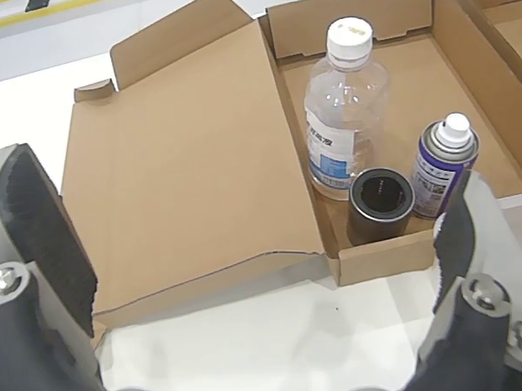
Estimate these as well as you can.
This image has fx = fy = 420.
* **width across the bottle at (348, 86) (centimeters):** 6.1
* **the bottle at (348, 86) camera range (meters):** 0.298
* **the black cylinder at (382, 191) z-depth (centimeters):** 34.1
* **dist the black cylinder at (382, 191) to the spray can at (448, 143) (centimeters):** 6.4
